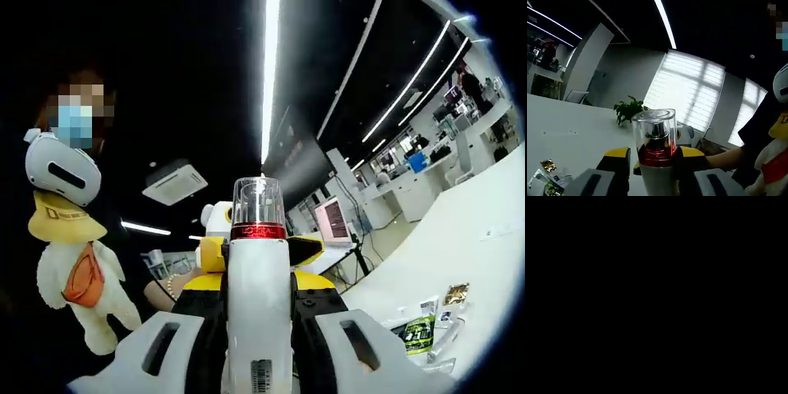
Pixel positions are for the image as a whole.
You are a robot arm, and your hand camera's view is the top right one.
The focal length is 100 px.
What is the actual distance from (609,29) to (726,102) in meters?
4.053

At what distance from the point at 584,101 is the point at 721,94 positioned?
4575 millimetres

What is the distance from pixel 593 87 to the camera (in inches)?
131.26

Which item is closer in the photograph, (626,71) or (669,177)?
(669,177)

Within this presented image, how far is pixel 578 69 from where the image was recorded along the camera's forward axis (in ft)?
6.788

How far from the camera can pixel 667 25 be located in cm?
162.2

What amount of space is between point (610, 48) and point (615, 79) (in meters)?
1.636

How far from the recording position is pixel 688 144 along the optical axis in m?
0.202

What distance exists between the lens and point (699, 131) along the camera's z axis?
2190 mm

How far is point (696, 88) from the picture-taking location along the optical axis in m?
2.438

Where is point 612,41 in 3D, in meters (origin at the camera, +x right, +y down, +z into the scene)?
(-1.836, -2.327, 3.423)

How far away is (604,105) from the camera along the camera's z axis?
302.9cm

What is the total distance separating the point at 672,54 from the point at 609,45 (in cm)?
278.3

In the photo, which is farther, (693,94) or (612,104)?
(612,104)

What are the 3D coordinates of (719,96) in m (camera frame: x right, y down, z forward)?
(1.533, -0.054, 2.198)

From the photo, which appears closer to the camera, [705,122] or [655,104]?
[705,122]

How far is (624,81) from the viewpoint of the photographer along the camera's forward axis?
298.8cm
